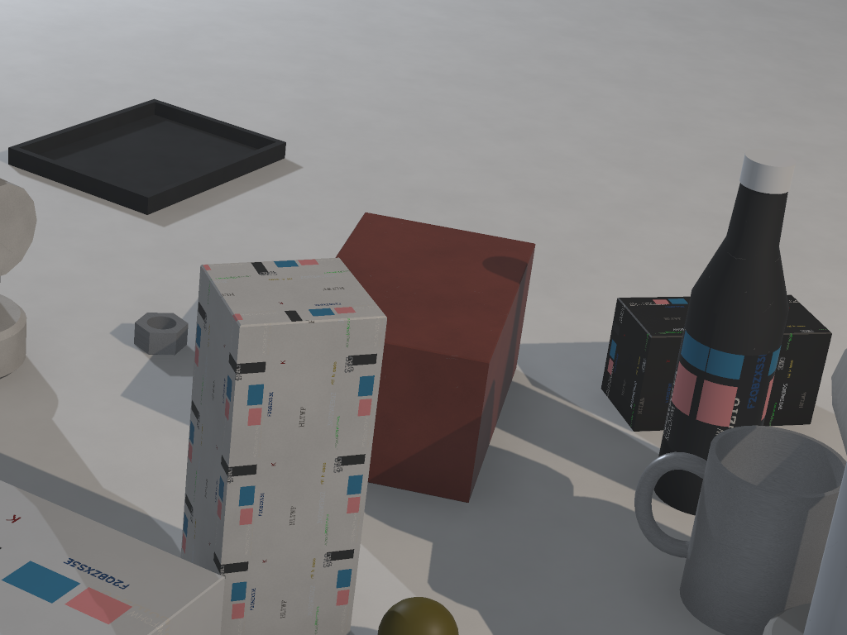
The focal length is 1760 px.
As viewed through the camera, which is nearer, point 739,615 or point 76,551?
point 76,551

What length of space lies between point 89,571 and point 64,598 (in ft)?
0.083

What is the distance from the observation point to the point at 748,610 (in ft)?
3.223

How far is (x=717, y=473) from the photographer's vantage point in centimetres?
97.3

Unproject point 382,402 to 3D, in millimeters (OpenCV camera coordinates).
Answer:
(-25, 52, 1073)

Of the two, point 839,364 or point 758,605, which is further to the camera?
point 758,605

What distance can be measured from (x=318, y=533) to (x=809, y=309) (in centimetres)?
65.7

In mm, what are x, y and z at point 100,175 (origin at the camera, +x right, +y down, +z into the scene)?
(-276, -121, 1500)

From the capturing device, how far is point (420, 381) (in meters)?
1.062

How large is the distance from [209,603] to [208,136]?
2.700 feet

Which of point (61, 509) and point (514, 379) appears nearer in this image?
point (61, 509)

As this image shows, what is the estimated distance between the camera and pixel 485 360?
1049mm

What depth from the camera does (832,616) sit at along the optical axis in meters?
0.903

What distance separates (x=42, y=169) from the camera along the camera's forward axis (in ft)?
4.881

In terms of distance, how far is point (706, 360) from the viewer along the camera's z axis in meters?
1.068

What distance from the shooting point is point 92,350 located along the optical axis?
3.987ft

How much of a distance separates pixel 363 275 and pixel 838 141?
0.850 meters
